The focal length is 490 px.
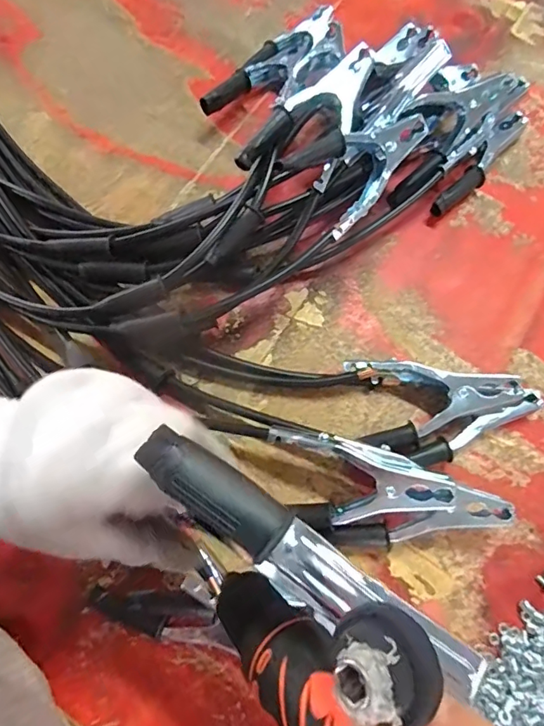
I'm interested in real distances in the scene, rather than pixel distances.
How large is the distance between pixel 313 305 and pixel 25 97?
405 mm

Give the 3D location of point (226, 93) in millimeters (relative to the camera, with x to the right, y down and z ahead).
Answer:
(-47, -275, 488)

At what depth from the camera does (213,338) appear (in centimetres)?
44.0

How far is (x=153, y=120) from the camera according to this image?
0.518 meters

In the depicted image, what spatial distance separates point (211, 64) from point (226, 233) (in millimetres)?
272

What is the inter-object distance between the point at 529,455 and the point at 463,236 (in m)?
0.213

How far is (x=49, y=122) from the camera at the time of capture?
518mm

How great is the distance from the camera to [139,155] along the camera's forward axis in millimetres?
504

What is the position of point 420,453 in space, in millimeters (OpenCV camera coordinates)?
(117, 71, 393)

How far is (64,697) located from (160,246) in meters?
0.356

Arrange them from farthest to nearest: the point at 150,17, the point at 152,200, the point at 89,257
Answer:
the point at 150,17, the point at 152,200, the point at 89,257

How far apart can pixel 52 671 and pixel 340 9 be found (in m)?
0.722

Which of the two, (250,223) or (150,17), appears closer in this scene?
(250,223)

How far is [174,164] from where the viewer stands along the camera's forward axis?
0.499 meters

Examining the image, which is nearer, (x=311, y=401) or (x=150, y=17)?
(x=311, y=401)

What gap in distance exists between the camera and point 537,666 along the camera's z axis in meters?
0.356

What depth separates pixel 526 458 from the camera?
0.414 meters

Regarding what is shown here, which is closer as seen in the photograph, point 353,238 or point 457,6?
point 353,238

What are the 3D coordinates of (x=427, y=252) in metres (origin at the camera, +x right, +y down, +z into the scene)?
(0.149, -0.108, 0.475)

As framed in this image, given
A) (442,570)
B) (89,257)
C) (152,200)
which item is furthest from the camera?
(152,200)

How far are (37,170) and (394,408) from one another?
430 mm

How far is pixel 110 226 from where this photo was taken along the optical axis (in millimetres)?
447

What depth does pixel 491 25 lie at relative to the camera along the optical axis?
570 mm
